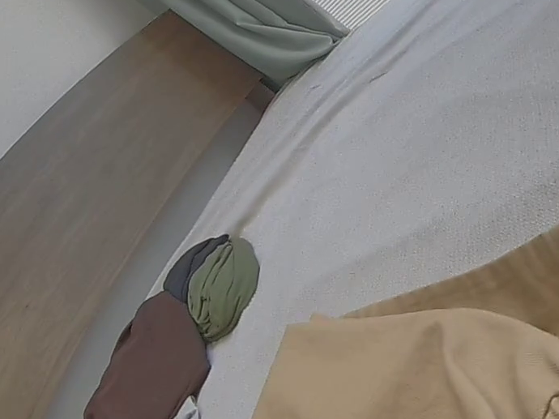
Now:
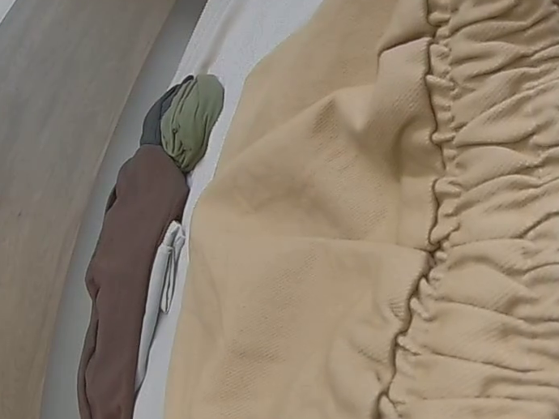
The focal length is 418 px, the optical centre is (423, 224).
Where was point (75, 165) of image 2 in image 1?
[92, 271]
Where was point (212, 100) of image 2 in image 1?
[246, 281]
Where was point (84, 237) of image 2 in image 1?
[86, 346]
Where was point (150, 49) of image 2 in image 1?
[187, 170]
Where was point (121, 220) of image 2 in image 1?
[132, 369]
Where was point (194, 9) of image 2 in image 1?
[236, 138]
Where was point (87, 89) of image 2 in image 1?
[119, 198]
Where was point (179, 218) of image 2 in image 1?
[195, 392]
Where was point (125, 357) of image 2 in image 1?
out of view
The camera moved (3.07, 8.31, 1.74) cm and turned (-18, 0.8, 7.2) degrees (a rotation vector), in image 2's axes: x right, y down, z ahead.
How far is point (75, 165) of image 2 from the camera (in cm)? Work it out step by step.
In image 1: (92, 271)
Lens distortion: too large to triangulate
Estimated depth: about 76.8 cm
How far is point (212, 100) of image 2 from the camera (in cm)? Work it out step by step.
In image 1: (246, 281)
Lens distortion: too large to triangulate
Estimated depth: about 41.9 cm
